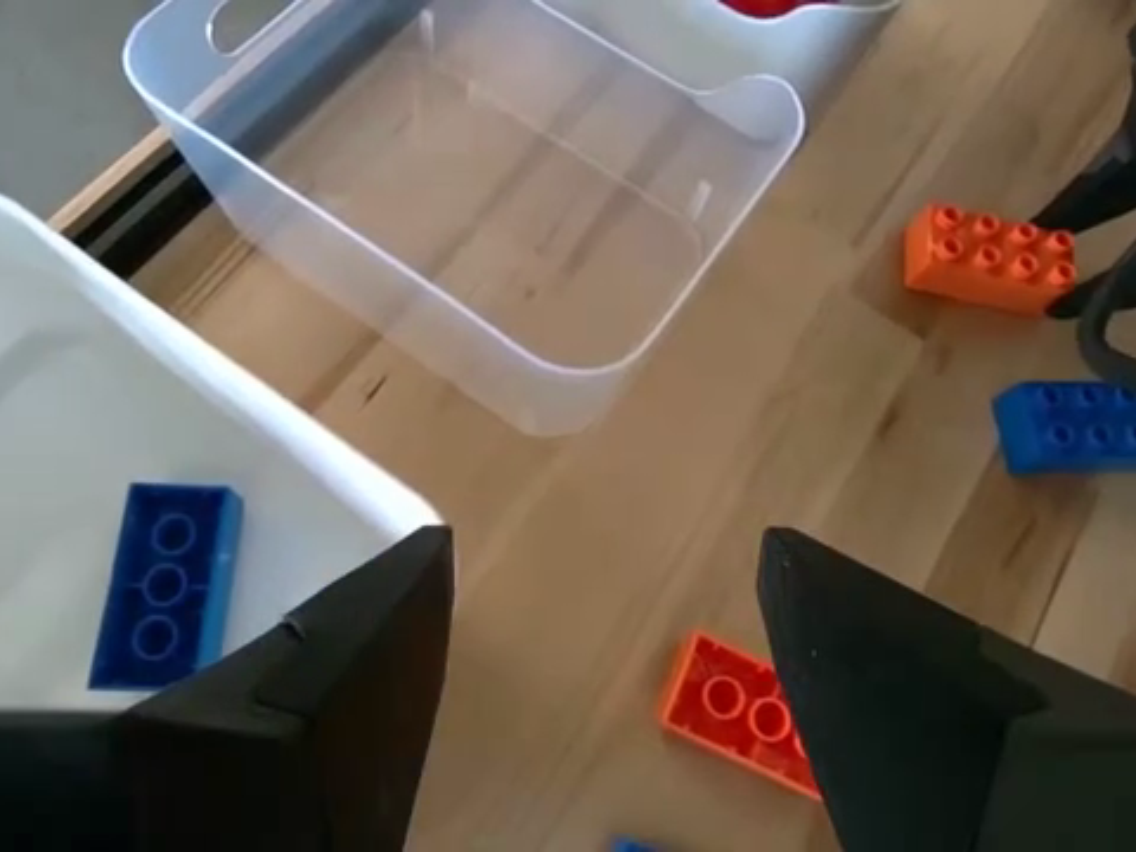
Would you mind estimating how wide the orange block located at (988, 261) is (cm)?
Answer:
3.5
What's the spatial distance between the red block located at (725, 711) and the blue block located at (178, 533) (cm)?
Answer:
18.4
How far from the camera would you say the blue block located at (178, 533) is (cm)?
Answer:
24.5
